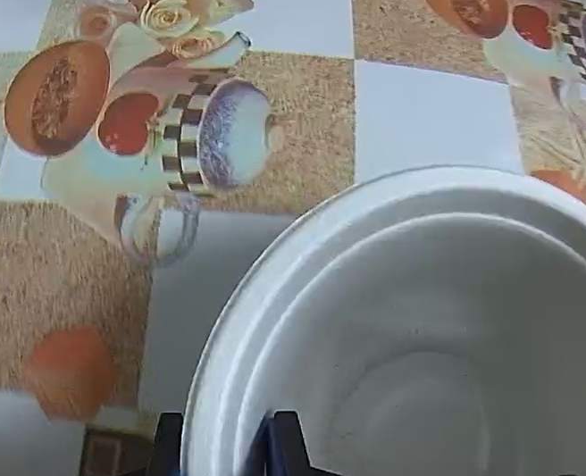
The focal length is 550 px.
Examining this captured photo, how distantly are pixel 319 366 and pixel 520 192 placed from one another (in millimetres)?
66

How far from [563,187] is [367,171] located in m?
0.076

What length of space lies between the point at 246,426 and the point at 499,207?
78 millimetres

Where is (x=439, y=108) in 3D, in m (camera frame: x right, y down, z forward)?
(0.055, -0.048, 0.194)

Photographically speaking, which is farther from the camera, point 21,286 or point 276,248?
point 21,286

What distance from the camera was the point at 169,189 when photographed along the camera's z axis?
0.580ft

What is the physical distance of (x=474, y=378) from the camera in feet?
0.491

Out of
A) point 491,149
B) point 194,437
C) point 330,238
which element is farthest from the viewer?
point 491,149

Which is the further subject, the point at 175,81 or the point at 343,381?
the point at 175,81

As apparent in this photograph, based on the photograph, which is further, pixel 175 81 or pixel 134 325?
pixel 175 81

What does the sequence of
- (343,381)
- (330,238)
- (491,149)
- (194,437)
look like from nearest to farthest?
(194,437) < (330,238) < (343,381) < (491,149)

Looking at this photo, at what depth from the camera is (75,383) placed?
0.506ft

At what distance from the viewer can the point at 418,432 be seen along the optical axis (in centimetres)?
14.6

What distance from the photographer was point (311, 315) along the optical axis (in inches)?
4.89

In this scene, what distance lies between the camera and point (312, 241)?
0.114 m

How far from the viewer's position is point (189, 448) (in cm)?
9.4

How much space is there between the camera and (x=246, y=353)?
10.5cm

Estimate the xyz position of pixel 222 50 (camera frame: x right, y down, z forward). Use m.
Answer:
(-0.025, -0.070, 0.196)

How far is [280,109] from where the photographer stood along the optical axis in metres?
0.189

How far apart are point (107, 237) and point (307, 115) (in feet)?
0.261

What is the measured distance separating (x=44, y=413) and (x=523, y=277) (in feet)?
0.475

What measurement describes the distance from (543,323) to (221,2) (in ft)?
0.542

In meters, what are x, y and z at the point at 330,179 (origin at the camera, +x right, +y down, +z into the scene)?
(0.012, -0.020, 0.182)
